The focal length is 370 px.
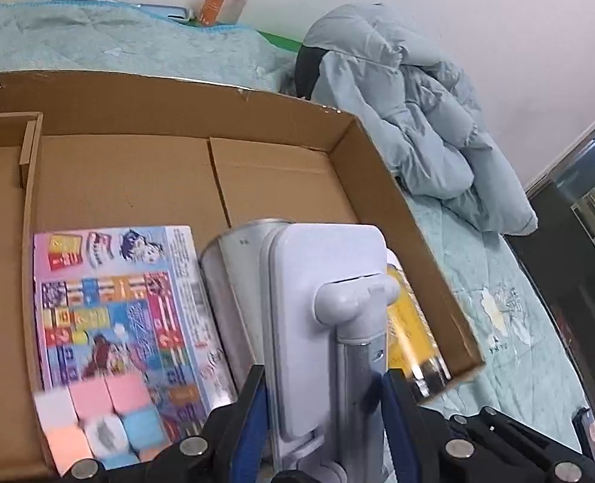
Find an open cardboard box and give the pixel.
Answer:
(131,175)

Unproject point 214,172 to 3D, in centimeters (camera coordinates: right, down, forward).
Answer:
(-8.7, -7.3, 37.8)

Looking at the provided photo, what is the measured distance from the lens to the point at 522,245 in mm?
2260

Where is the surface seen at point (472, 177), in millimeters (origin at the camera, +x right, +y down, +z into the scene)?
(274, -107, 540)

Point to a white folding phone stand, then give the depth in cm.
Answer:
(324, 319), 11.3 cm

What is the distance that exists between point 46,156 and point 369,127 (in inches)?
15.23

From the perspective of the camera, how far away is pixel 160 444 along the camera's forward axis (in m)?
0.140

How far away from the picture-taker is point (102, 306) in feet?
0.699

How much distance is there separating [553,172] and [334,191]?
89.98 inches

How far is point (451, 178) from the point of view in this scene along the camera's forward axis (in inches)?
20.76

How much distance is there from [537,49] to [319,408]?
1.534 meters

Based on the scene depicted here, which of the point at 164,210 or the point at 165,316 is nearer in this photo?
the point at 165,316

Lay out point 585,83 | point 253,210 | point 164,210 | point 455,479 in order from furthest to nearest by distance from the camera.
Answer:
point 585,83 > point 253,210 > point 164,210 > point 455,479

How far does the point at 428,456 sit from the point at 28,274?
21.8 centimetres

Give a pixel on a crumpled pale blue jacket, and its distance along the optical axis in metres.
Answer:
[420,132], 0.501 metres

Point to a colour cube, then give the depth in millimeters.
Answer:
(101, 431), 130 millimeters

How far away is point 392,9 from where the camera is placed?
1.868 feet

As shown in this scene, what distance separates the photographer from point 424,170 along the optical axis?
508 millimetres

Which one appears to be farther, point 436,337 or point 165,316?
point 436,337

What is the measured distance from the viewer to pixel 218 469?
7.2 centimetres

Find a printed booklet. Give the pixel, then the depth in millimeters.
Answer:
(119,307), 219 millimeters

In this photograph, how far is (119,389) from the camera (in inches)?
5.67
